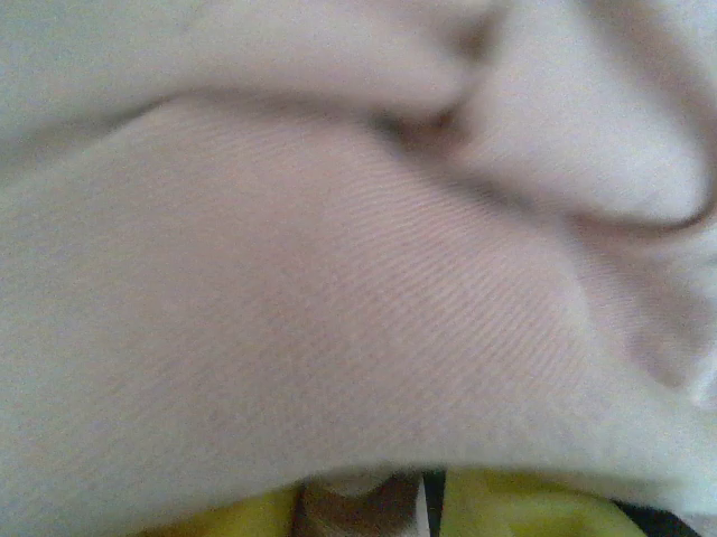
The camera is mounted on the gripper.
**Question:** Give me the depth of the surface at (201, 500). Measure in centimeters. Use a full sentence.
**Answer:** Along the camera's viewing axis, the surface at (201, 500) is 7.4 centimeters out.

**Question:** What's the range from the camera to the surface at (99, 144) (centimeters)? Use a full sentence.
**Answer:** The z-distance from the camera to the surface at (99, 144) is 8.2 centimeters.

**Question:** Measure how far the surface at (201, 500) and the surface at (115, 21) are from each other. Measure in centimeters. Use a full sentence.
**Answer:** The distance from the surface at (201, 500) to the surface at (115, 21) is 8.5 centimeters.

**Question:** Between the surface at (27, 137) and the surface at (625, 262), what's closest to the camera? Use a full sentence.
**Answer:** Looking at the surface at (27, 137) and the surface at (625, 262), the camera sits closer to the surface at (27, 137).

**Question:** What distance is there between the surface at (240, 252) and the surface at (27, 137) (centimeters)? Use a full sentence.
**Answer:** A string stretched from the surface at (240, 252) to the surface at (27, 137) would measure 4.4 centimeters.

**Question:** Compute the depth of the surface at (115, 21) in camera coordinates. Measure in centimeters. Use a full sentence.
**Answer:** In this image, the depth of the surface at (115, 21) is roughly 7.8 centimeters.

